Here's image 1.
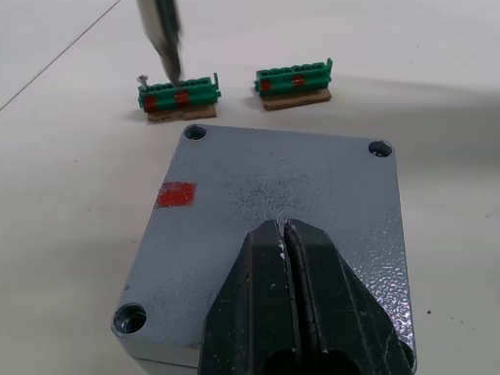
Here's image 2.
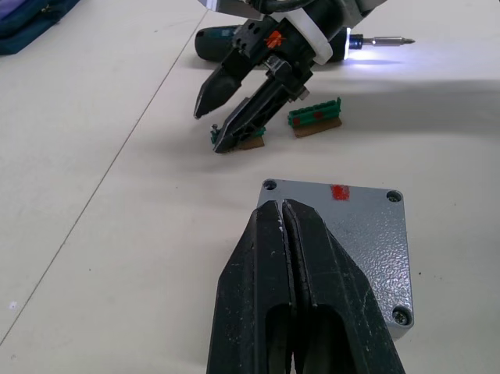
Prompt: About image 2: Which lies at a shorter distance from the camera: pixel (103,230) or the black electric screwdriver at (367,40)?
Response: pixel (103,230)

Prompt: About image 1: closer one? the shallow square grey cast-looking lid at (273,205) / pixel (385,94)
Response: shallow square grey cast-looking lid at (273,205)

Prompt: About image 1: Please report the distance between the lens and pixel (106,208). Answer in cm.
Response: 16.8

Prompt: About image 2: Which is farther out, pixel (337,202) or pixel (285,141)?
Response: pixel (285,141)

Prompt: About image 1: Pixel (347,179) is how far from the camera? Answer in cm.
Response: 11.9

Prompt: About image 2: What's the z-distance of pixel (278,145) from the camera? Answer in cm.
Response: 24.7

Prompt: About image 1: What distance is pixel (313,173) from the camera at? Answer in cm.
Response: 12.1

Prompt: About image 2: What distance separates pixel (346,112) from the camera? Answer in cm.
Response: 26.0

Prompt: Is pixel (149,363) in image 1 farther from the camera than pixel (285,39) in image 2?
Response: No.

